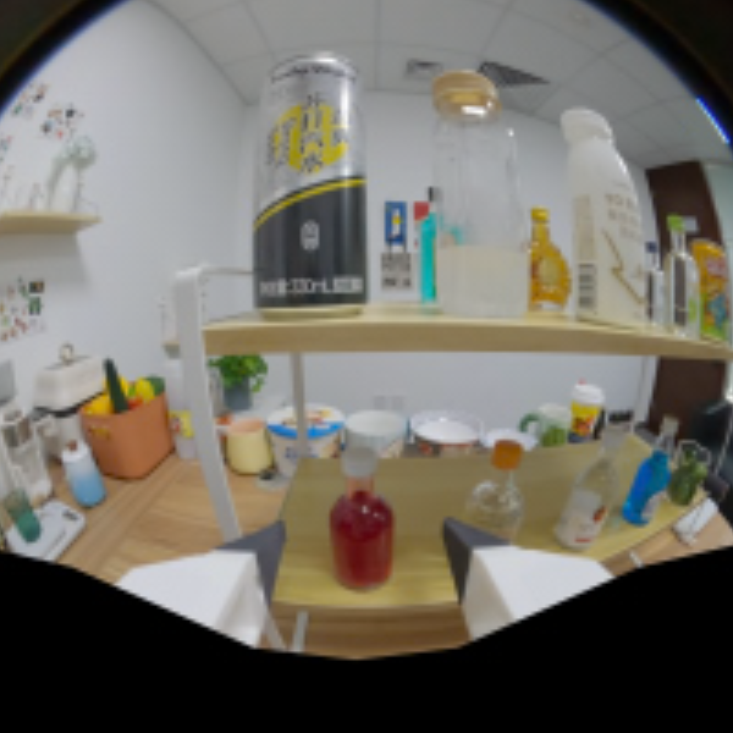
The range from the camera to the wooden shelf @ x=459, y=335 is 118 millimetres.
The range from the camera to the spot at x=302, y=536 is 222 millimetres.
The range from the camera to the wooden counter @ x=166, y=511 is 429 millimetres.
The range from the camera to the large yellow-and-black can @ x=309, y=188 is 115 millimetres.
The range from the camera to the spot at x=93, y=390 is 523 millimetres.
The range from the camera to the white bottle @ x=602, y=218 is 125 millimetres.
